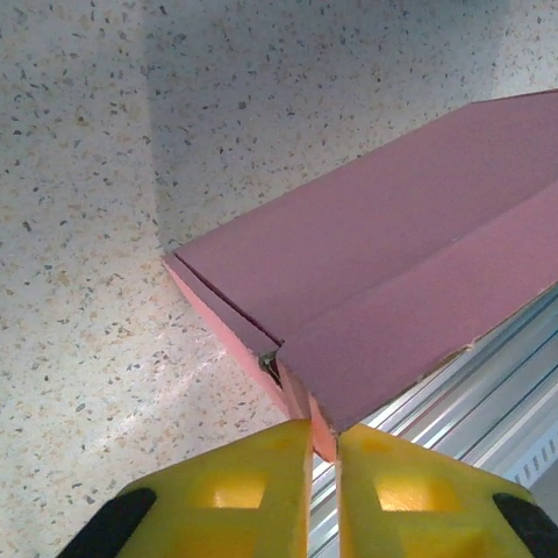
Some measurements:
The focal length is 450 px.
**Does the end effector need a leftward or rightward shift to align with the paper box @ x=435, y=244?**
right

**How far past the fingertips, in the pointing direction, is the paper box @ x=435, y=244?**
3.8 cm

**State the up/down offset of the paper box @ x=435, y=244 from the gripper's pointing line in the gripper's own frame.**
up 2.9 cm

